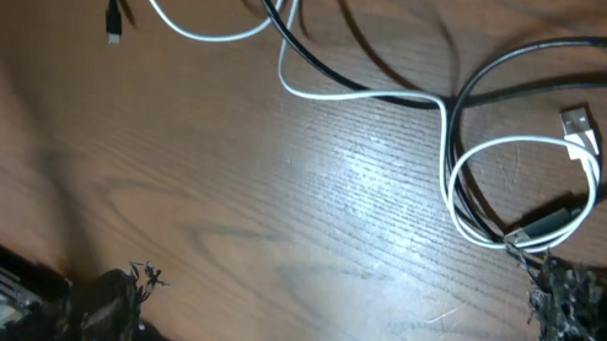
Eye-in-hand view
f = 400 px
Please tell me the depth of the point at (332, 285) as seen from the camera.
32.2 cm.
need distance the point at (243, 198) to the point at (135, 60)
14.0 cm.
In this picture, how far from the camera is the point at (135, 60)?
32.2 cm.
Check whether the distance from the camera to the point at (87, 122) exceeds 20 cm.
Yes.
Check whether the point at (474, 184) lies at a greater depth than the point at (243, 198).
No.
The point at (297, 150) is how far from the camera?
28.7 cm.
